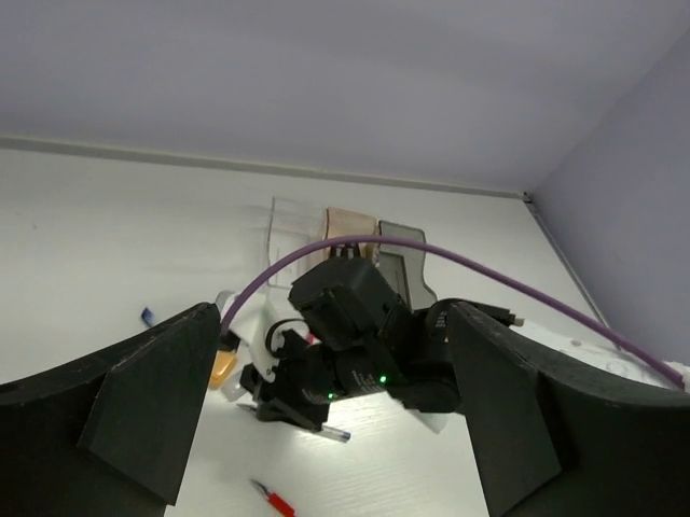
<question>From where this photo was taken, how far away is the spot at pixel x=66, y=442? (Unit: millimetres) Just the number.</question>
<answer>70</answer>
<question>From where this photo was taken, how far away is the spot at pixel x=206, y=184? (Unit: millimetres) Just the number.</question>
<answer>660</answer>
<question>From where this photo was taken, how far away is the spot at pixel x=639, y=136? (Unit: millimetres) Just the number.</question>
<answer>800</answer>
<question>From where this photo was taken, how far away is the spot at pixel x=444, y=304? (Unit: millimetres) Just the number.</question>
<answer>335</answer>
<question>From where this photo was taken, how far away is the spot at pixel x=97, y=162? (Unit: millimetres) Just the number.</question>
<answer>613</answer>
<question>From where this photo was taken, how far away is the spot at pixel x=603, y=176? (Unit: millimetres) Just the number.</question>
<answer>866</answer>
